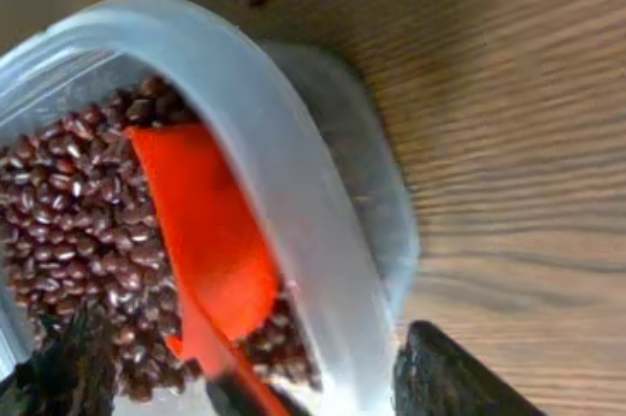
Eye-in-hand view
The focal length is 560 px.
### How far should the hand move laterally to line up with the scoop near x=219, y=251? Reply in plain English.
Taken left-right from the claw, the scoop near x=219, y=251 is located 9 mm left.

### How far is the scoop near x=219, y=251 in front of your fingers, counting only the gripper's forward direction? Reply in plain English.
The approach depth from the fingertips to the scoop near x=219, y=251 is about 30 mm.

